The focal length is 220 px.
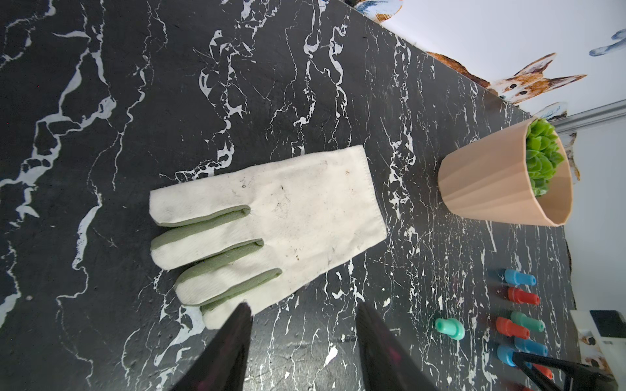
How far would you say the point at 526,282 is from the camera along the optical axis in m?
0.405

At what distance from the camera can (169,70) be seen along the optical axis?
219 millimetres

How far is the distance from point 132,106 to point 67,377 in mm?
208

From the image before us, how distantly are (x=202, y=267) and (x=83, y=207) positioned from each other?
0.105 m

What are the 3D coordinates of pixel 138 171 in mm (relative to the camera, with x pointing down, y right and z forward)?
(-16, -151, 198)

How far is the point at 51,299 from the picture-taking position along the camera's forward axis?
6.47 inches

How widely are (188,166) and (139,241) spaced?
7.4 centimetres

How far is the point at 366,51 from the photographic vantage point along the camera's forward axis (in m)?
0.344

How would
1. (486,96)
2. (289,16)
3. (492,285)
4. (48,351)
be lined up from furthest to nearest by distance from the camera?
(486,96), (492,285), (289,16), (48,351)

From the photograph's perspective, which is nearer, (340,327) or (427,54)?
(340,327)

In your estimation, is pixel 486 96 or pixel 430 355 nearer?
pixel 430 355

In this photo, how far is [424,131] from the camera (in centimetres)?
38.1

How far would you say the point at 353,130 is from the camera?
1.026 ft

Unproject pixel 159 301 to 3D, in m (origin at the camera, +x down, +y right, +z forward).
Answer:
(0.091, -0.129, 0.192)

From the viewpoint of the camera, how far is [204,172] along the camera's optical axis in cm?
22.1

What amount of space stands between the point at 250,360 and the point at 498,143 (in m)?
0.374

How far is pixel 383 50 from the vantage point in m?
0.363

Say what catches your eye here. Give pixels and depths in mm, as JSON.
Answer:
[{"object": "glove", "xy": [271, 216], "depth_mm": 234}]
